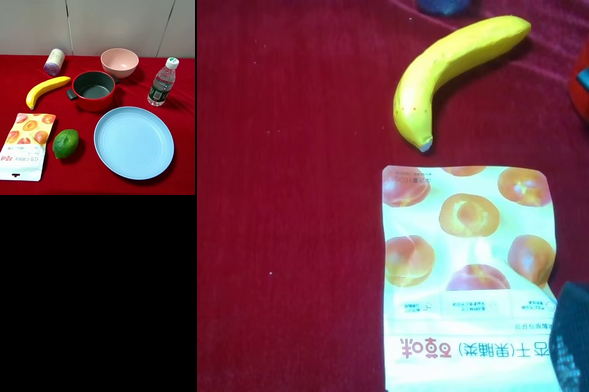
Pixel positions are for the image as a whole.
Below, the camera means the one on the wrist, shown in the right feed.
Question: Current distance from fingertips to the dried-fruit pouch at pixel (x=467, y=270)? Measure in inches.
Answer: 10.1

